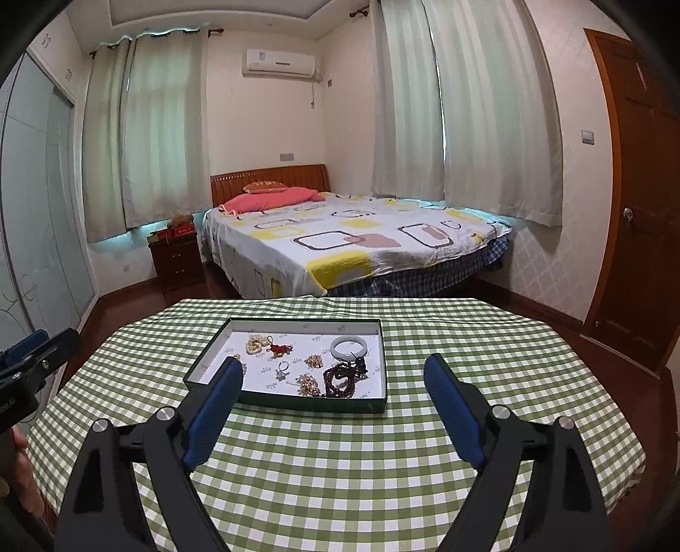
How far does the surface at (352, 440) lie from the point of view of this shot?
Estimated at 0.30 m.
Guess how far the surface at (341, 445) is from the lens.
I'd estimate 0.30 m.
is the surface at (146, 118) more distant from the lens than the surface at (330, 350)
yes
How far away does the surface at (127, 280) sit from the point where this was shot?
2.02 m, roughly.
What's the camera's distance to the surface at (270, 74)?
Roughly 2.08 m from the viewpoint.
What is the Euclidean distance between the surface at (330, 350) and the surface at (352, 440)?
0.20 m or so.
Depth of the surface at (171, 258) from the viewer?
The camera is 1.95 m from the surface at (171, 258).
